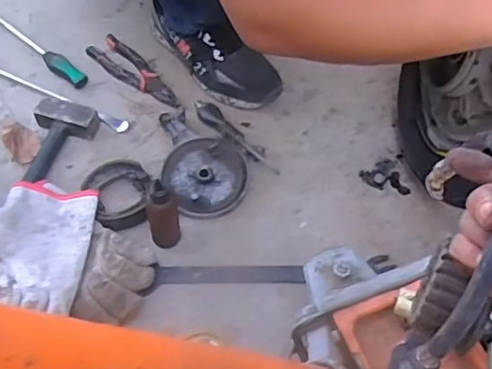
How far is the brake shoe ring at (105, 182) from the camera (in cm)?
79.5
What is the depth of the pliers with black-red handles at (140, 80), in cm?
92.6
